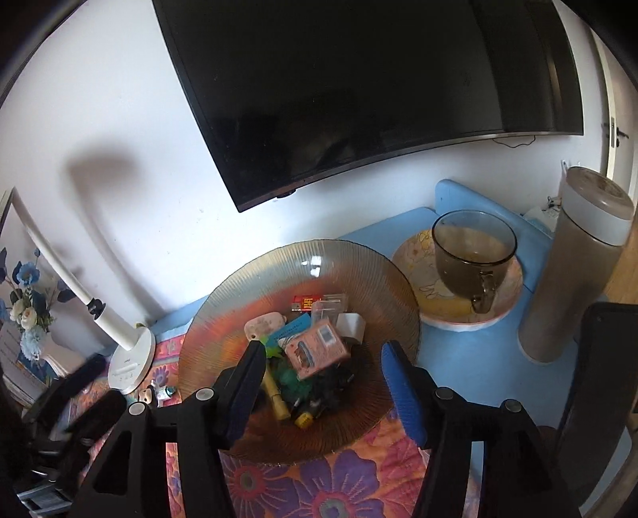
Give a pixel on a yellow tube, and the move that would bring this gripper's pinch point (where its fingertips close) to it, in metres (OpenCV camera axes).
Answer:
(275,399), offset (-0.047, 0.080, 0.093)

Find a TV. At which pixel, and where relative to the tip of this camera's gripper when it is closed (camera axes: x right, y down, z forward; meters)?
[359, 80], offset (0.043, -0.272, 0.084)

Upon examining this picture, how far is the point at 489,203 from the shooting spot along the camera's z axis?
28.4 centimetres

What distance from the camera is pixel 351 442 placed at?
0.470 feet

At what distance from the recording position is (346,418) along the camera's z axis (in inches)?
7.77

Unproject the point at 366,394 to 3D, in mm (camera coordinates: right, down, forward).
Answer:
(43, 108, 217)

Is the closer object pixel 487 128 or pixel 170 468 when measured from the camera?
pixel 170 468

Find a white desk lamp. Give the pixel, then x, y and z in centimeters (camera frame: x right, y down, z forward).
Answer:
(128, 359), at (-38.4, 15.3, 35.9)

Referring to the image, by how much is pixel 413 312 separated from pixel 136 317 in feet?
1.845

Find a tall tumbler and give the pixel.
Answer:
[578,263]

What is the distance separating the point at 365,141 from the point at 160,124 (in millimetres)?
303

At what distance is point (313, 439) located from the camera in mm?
182

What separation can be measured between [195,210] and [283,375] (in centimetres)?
29.8

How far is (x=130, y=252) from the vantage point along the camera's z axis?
0.358 m

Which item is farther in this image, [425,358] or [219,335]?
[219,335]

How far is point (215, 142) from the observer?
0.227 meters

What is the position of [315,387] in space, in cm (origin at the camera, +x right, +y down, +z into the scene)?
(-0.6, 10.6, 23.4)

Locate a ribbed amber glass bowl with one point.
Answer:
(223,319)

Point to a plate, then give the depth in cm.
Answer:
(418,271), 32.8 cm

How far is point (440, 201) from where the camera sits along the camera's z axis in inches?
15.74

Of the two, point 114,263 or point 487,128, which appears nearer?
point 487,128

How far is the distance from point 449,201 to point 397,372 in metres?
0.384

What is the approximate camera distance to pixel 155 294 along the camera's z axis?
1.402 ft
